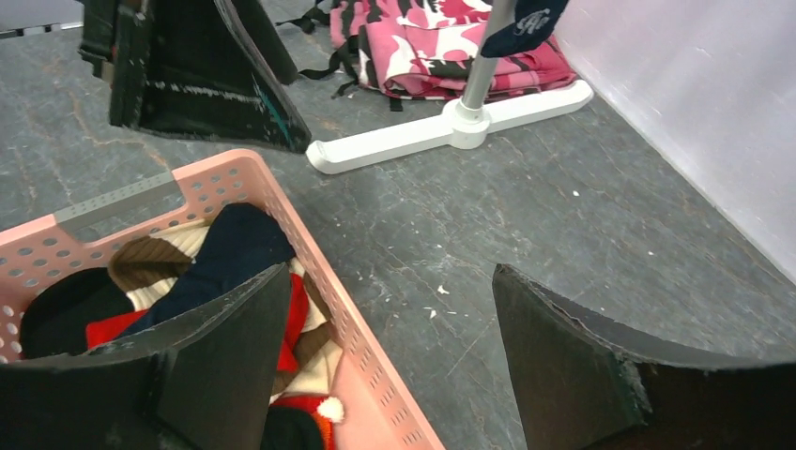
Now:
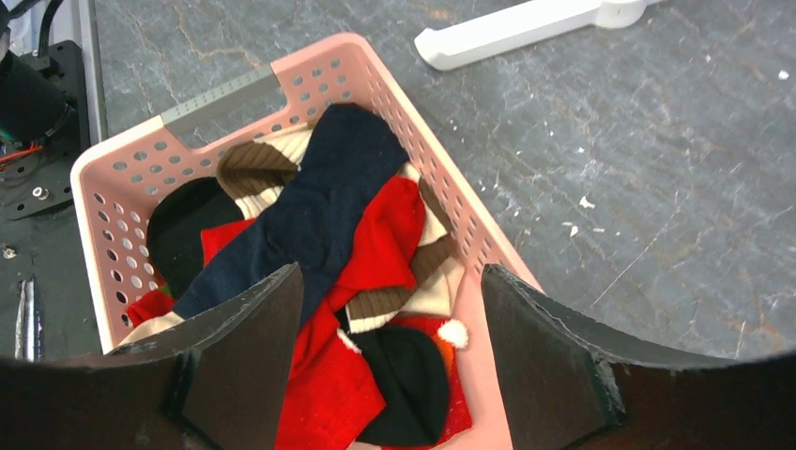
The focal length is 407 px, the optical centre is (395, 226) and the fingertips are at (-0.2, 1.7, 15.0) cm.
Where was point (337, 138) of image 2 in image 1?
[232, 234]
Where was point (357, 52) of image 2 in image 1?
[252, 164]
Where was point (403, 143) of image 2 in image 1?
[291, 241]
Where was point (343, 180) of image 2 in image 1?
[235, 272]
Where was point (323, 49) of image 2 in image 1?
[222, 161]
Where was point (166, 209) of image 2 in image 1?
[46, 301]
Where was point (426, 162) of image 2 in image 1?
[309, 261]
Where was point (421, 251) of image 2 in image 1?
[304, 337]
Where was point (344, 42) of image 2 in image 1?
[241, 156]
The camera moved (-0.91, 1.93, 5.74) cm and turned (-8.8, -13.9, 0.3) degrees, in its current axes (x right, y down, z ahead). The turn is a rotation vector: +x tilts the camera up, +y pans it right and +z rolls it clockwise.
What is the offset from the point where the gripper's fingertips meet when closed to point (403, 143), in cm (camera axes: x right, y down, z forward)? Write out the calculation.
Same point in image 1: (291, 241)
Lens distortion: small
Without the rotation = (291, 241) rotated by (8.8, 13.9, -0.3) degrees = (392, 179)
Disparity in y = 179 - 143 = 36 px
Pixels from centre = 179 - 226 = -47 px
Depth = (focal length · move down - pixels from centre · move ahead) / disparity = (407 · 1.93 - (-47) · 5.74) / 36 = (785.51 - (-269.78)) / 36 = 1055.29 / 36 = 29.3 cm
Right of the camera = (x - centre x) · depth / focal length = (403 - 395) · 29.3 / 407 = 0.6 cm
Down from the camera = (y - centre y) · depth / focal length = (143 - 226) · 29.3 / 407 = -6.0 cm
Offset = (right, down, depth) - fingertips = (0.6, -6.0, 29.3) - (-0.2, 1.7, 15.0) = (0.8, -7.7, 14.3) cm
Between the fingers? no
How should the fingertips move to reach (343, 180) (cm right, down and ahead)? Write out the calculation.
Same point in image 1: (235, 272)
Lens distortion: small
Without the rotation = (235, 272) rotated by (8.8, 13.9, -0.3) degrees = (342, 209)
Disparity in y = 209 - 180 = 29 px
Pixels from centre = 209 - 226 = -17 px
Depth = (focal length · move down - pixels from centre · move ahead) / disparity = (407 · 1.93 - (-17) · 5.74) / 29 = (785.51 - (-97.58)) / 29 = 883.09 / 29 = 30.5 cm
Right of the camera = (x - centre x) · depth / focal length = (343 - 395) · 30.5 / 407 = -3.9 cm
Down from the camera = (y - centre y) · depth / focal length = (180 - 226) · 30.5 / 407 = -3.4 cm
Offset = (right, down, depth) - fingertips = (-3.9, -3.4, 30.5) - (-0.2, 1.7, 15.0) = (-3.7, -5.1, 15.5) cm
Between the fingers? no
